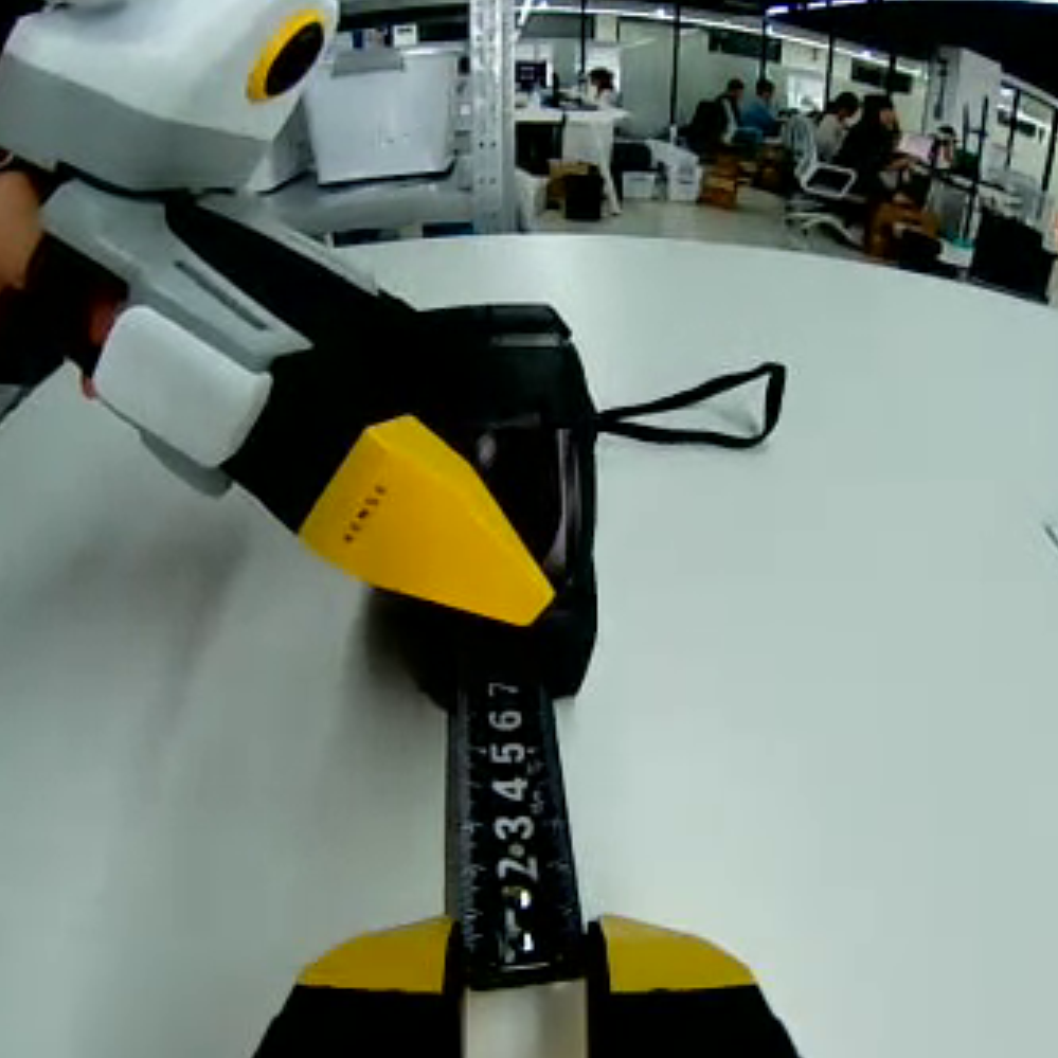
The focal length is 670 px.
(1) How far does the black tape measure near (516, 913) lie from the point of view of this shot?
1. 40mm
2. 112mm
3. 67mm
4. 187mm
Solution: 2
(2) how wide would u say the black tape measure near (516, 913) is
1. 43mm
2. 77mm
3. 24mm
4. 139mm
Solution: 3
